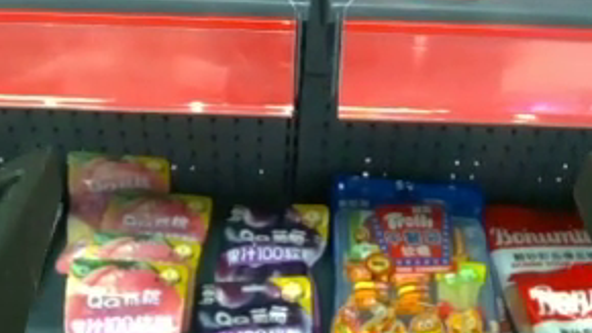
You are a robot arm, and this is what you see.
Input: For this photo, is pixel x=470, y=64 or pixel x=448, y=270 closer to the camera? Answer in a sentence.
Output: Of pixel x=470, y=64 and pixel x=448, y=270, the shallower in depth is pixel x=470, y=64.
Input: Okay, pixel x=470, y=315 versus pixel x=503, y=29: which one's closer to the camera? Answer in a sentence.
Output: For pixel x=470, y=315 versus pixel x=503, y=29, closer to the camera is pixel x=503, y=29.
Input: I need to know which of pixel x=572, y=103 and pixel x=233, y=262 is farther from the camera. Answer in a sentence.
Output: Comparing how far pixel x=572, y=103 and pixel x=233, y=262 are from the camera, the farther is pixel x=233, y=262.
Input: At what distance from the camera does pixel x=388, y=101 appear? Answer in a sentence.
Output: In this image, the depth of pixel x=388, y=101 is roughly 10.7 in.
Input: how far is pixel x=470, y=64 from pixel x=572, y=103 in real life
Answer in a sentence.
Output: The estimated distance from pixel x=470, y=64 to pixel x=572, y=103 is 1.8 in.
